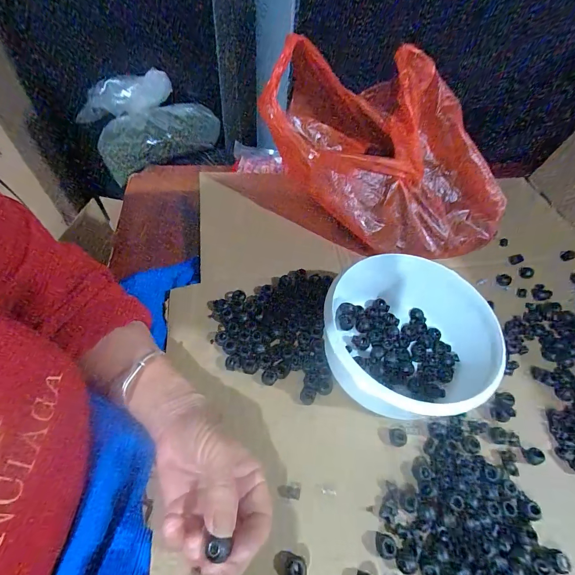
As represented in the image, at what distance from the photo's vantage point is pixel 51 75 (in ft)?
2.395

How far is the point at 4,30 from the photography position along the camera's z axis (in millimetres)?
652

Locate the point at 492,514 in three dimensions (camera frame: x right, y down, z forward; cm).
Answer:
(17.0, 18.9, 27.1)

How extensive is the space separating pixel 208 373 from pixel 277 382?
71 millimetres

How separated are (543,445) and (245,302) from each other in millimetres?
328

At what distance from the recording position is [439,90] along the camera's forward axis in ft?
1.310

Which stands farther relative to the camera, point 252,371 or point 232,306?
point 232,306

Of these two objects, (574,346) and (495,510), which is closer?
(495,510)

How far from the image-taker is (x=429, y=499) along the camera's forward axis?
275mm

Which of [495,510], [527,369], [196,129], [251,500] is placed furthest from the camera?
[196,129]

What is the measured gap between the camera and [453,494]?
27.3cm

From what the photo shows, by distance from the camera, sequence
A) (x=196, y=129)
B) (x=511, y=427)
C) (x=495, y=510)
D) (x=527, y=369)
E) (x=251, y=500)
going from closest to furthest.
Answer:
(x=251, y=500) → (x=495, y=510) → (x=511, y=427) → (x=527, y=369) → (x=196, y=129)

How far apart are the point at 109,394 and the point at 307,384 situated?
18.6 cm

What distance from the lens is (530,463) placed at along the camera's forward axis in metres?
0.302

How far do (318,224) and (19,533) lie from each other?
1.388 ft

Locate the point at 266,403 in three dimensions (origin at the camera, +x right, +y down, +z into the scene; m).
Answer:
(-0.021, 0.113, 0.318)

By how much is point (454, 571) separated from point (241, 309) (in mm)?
287

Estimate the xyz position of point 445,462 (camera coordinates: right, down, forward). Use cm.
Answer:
(14.4, 15.9, 29.5)

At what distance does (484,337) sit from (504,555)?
17.5 cm

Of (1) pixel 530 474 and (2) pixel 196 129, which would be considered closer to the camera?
(1) pixel 530 474

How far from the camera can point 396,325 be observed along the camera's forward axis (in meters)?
0.371

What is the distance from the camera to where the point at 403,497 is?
0.280 metres

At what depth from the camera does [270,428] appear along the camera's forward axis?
30.7 centimetres
